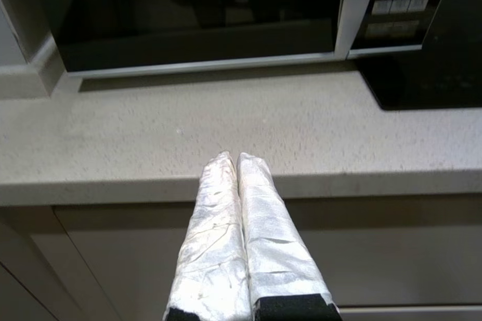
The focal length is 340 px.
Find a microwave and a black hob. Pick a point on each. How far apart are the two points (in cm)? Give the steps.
Microwave: at (126, 34), depth ~ 43.2 cm
Black hob: at (470, 70), depth ~ 44.4 cm
Offset across the image ~ 45.0 cm
Depth offset = 44.4 - 43.2 = 1.2 cm
Total distance = sqrt(offset across the image**2 + depth offset**2) = sqrt(45.0**2 + 1.2**2) = 45.0 cm
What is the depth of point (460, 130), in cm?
37.3
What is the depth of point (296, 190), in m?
0.363
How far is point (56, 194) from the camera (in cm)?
38.7
